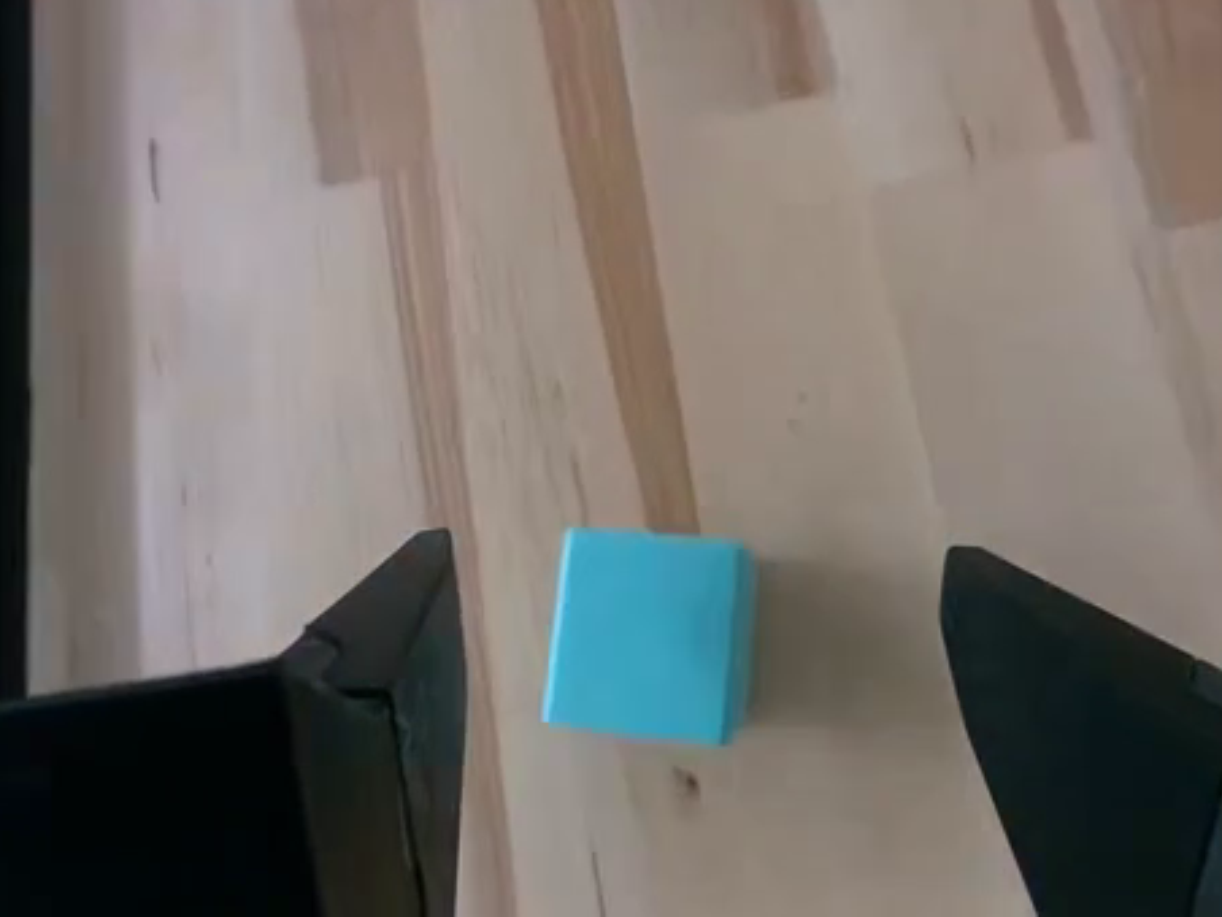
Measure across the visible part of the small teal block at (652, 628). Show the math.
Actual span ≈ 3.1 cm
Edge pixels: (641, 740), (662, 533)
Span in the image = sqrt((662 - 641)^2 + (740 - 533)^2) = 208 px
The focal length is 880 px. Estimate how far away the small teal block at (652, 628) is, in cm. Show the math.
Depth = focal length * actual span / span in the image = 880 * 3.1 / 208 = 13.1 cm
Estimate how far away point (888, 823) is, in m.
0.146
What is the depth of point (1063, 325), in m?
0.160
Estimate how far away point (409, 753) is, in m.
0.066
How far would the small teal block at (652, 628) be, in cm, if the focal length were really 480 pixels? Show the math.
Depth = focal length * actual span / span in the image = 480 * 3.1 / 208 = 7.2 cm
